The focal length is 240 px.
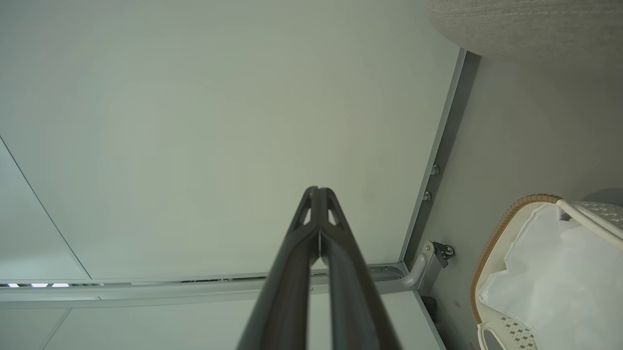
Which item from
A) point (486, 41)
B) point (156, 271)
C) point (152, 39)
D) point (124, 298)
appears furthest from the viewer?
point (156, 271)

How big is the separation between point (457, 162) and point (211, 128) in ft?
2.285

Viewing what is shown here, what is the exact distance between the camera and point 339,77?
57.9cm

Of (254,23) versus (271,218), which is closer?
(254,23)

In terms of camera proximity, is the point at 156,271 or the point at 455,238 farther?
the point at 156,271

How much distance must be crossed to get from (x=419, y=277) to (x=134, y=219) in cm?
91.9

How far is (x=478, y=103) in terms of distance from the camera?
61.2 centimetres

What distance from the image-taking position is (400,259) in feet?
3.058

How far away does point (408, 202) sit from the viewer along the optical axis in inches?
31.24

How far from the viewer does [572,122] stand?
39.7 cm

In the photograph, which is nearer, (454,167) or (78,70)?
(78,70)

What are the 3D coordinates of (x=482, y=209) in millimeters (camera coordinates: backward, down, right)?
(-610, 91, 442)

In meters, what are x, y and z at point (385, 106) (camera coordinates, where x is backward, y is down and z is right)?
(-0.624, -0.179, 0.194)

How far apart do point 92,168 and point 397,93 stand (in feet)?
2.735

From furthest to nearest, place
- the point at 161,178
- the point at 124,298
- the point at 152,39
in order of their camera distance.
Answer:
the point at 124,298 > the point at 161,178 > the point at 152,39

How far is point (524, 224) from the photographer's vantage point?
0.375 meters

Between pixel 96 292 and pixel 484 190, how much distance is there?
3.959ft

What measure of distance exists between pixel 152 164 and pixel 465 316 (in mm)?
981

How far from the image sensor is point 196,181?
0.677 meters

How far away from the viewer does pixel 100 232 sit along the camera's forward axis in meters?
0.730

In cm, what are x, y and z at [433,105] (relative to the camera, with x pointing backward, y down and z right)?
(-63.3, -18.4, 32.8)

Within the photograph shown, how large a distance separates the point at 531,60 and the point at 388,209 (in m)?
0.632

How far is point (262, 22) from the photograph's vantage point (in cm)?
51.1
